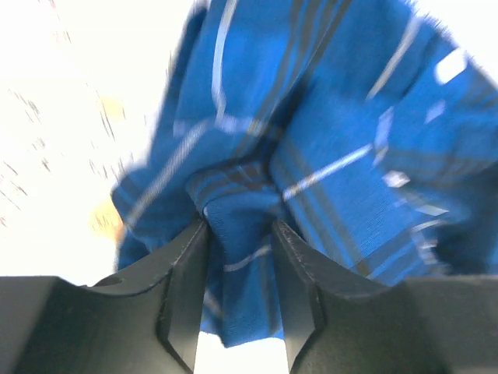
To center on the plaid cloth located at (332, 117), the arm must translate right.
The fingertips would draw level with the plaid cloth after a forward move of 5.1 centimeters.
